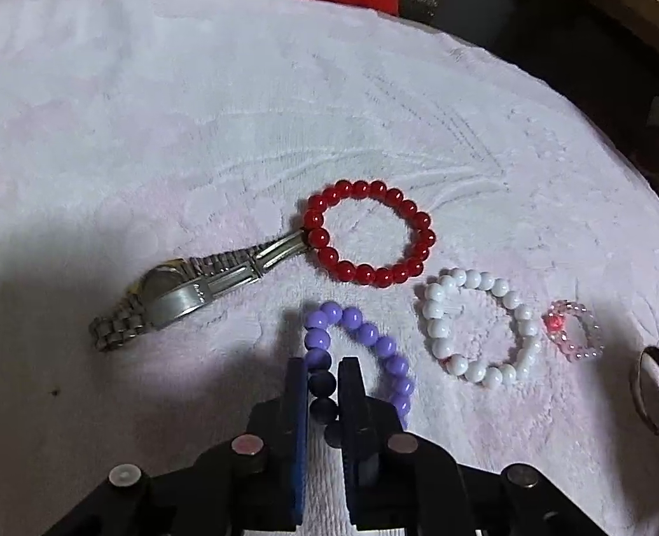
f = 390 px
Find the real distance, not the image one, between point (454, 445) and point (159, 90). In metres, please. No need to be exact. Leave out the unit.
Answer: 0.27
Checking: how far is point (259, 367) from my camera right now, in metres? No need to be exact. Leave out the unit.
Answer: 0.14
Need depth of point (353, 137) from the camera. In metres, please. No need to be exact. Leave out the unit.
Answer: 0.24
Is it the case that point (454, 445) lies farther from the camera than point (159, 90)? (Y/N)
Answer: N
